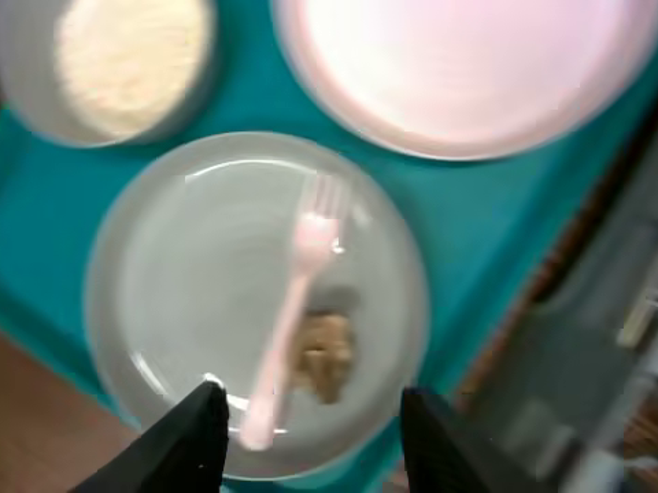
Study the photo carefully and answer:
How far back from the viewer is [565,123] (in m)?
0.223

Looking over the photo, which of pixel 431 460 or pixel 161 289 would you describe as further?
pixel 161 289

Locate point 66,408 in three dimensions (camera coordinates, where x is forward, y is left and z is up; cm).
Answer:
(27.6, 16.7, -10.4)

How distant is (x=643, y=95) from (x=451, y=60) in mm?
93

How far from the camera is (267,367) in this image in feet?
0.828

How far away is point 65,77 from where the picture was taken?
0.253 meters

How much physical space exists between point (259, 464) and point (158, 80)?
0.223 metres

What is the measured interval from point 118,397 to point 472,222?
22.0 centimetres

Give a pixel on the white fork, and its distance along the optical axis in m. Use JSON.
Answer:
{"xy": [291, 308], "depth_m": 0.246}

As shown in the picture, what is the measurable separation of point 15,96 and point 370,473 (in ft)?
0.903

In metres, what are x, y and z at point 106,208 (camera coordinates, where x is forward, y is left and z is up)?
(0.266, 0.136, 0.023)

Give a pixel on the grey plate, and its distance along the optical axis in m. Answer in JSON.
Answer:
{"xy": [181, 275], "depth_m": 0.258}

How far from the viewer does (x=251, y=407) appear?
0.255 meters

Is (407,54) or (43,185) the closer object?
(407,54)

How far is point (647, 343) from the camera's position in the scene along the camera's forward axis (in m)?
0.146

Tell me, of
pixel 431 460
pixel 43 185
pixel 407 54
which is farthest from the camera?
pixel 43 185

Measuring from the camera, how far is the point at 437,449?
71 millimetres

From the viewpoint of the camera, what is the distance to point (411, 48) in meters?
0.240

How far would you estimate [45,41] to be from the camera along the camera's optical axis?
24.8cm
